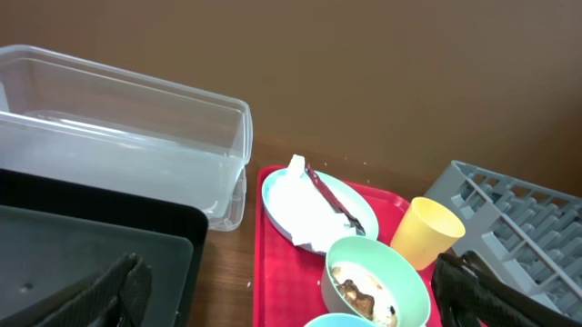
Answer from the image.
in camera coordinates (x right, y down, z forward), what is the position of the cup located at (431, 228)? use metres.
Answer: (0.176, 0.080, 0.369)
